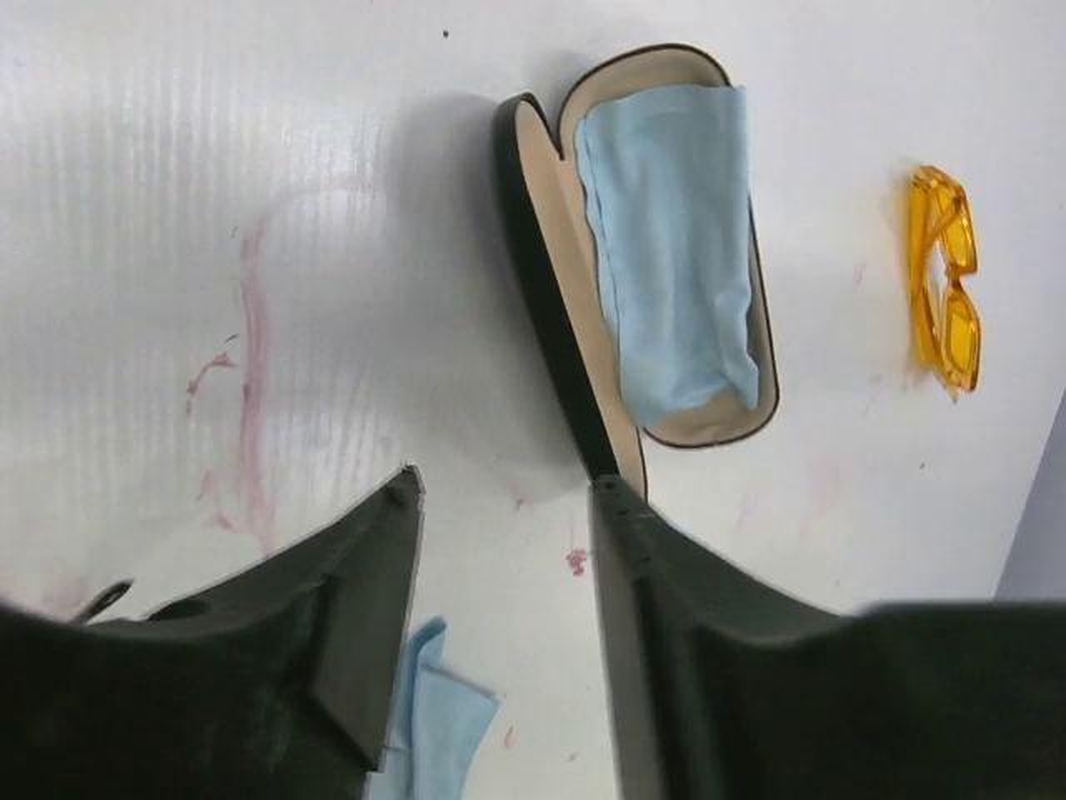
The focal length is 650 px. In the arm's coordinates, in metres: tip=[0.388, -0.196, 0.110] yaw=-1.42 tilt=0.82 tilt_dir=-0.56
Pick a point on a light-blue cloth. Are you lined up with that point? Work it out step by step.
Light-blue cloth: pixel (660, 150)
Where the gripper would land if lowered straight down: (364, 402)
Error right in the image: about 0.103 m
Error up in the image: about 0.083 m
Image right, in the arm's axes = (cos(yaw), sin(yaw)) = (cos(-1.42), sin(-1.42)) = (0.150, -0.989)
Image up, in the arm's axes = (-sin(yaw), cos(yaw)) = (0.989, 0.150)
Move = error right * image right + error up * image up = 0.103 * (0.150, -0.989) + 0.083 * (0.989, 0.150) = (0.098, -0.089) m
Goal = tip + move = (0.388, -0.196) + (0.098, -0.089) = (0.486, -0.285) m
Distance to move = sqrt(0.098^2 + (-0.089)^2) = 0.132 m
Lined up (within 0.02 m)? 0.132 >= 0.02, so no
